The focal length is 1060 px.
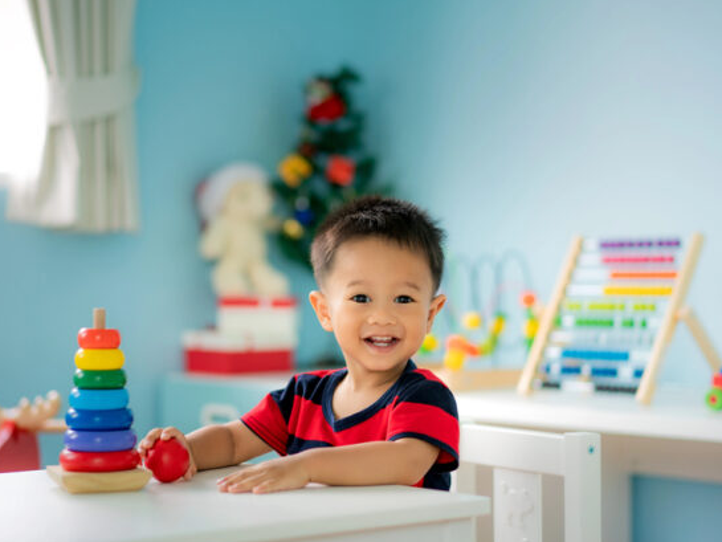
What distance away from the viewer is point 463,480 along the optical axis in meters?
1.48

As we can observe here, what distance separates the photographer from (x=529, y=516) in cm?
137

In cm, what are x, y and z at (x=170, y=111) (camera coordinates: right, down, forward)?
(-58, -48, 321)

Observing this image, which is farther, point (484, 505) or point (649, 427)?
point (649, 427)

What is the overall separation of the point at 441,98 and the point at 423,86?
97 mm

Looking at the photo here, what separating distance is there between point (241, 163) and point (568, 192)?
1.04 metres

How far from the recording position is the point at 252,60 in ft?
11.2

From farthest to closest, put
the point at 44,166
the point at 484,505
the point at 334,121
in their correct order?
the point at 334,121
the point at 44,166
the point at 484,505

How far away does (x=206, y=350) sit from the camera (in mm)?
3116

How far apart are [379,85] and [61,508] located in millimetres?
2691

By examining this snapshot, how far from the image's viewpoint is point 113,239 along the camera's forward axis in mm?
3058

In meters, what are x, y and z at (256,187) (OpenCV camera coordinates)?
(-0.31, -0.25, 3.18)

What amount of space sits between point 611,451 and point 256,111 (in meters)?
1.59

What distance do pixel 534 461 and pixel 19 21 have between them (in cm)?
209

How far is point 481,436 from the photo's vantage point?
1445mm

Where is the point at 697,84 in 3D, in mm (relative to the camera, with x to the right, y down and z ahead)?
(863, -479, 2720)

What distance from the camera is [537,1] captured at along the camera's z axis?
3100 mm

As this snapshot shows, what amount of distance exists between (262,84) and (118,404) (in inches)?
93.9

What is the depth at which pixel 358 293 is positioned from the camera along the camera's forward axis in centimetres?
141

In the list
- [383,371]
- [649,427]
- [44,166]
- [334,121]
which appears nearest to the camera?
[383,371]

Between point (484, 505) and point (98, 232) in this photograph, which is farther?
point (98, 232)

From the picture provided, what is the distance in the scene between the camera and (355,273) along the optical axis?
1416 mm

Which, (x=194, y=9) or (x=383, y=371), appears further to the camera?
(x=194, y=9)
